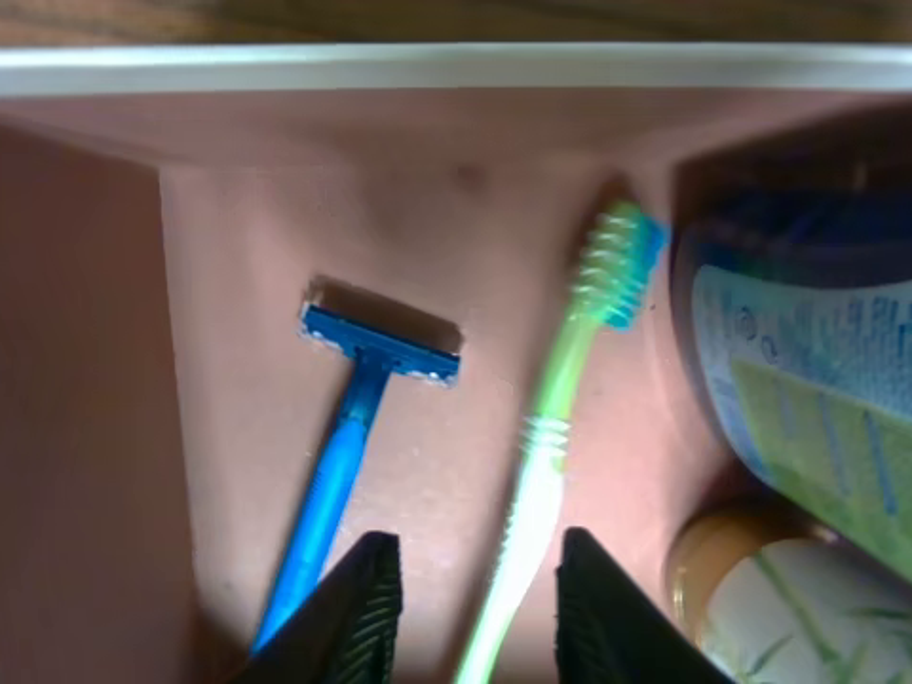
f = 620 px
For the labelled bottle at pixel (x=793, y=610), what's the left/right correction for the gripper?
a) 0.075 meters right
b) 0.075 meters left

a)

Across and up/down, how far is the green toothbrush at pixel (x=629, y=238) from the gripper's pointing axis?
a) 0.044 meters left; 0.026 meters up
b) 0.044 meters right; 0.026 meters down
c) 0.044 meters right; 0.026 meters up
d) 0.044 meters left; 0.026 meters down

c)

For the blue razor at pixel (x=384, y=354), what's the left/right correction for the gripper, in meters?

0.019 meters left

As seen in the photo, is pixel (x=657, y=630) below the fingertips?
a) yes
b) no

a)

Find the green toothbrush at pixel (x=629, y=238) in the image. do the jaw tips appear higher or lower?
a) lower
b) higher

a)

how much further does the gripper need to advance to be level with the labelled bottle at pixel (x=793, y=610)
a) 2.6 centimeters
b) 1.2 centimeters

a)

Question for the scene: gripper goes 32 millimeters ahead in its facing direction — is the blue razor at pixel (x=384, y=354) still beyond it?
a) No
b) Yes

b)

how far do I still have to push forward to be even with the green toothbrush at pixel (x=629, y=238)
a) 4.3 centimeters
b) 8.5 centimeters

b)

